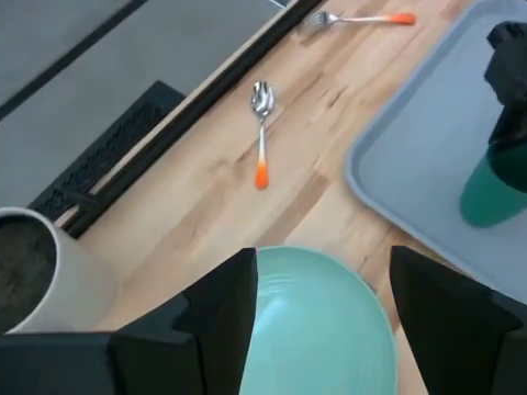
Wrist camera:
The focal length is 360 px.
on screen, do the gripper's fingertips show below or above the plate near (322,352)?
above
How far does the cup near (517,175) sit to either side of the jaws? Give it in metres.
right 0.249
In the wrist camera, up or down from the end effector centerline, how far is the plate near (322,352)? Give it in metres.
down 0.252
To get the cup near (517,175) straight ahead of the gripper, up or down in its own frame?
down
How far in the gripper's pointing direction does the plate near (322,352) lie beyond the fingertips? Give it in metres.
0.232
